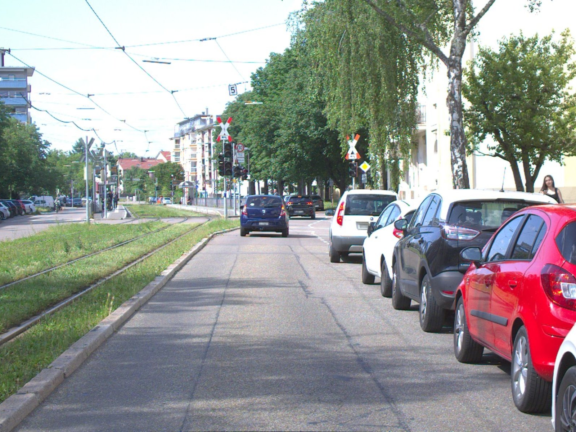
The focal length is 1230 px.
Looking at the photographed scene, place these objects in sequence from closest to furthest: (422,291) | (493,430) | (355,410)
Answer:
(493,430) → (355,410) → (422,291)

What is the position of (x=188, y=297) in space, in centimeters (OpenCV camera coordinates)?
(-147, 119, 1818)

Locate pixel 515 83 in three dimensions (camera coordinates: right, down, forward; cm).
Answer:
(762, -440, 4145)

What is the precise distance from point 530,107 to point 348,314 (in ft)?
91.1

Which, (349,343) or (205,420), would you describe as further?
(349,343)

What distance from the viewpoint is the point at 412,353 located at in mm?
11892

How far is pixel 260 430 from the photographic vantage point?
7.92 metres

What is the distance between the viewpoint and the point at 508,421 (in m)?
8.50

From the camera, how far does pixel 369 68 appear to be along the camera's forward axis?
3824 cm

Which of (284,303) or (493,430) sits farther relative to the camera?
(284,303)

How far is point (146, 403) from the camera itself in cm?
884

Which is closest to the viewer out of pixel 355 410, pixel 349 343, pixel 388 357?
pixel 355 410

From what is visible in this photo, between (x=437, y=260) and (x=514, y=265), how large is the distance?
4.73 metres

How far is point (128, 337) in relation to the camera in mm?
12815

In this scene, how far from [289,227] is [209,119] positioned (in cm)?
1902

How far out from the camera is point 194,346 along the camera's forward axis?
39.7 ft

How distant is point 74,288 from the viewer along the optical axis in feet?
62.1

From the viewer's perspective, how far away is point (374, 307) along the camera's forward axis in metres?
16.7

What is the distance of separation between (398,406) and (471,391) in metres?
0.83

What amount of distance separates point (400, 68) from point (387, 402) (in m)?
30.9

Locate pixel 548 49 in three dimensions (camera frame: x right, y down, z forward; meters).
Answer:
(10.44, -6.63, 49.57)

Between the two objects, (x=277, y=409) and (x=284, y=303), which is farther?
(x=284, y=303)

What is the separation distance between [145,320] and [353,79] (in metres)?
24.3
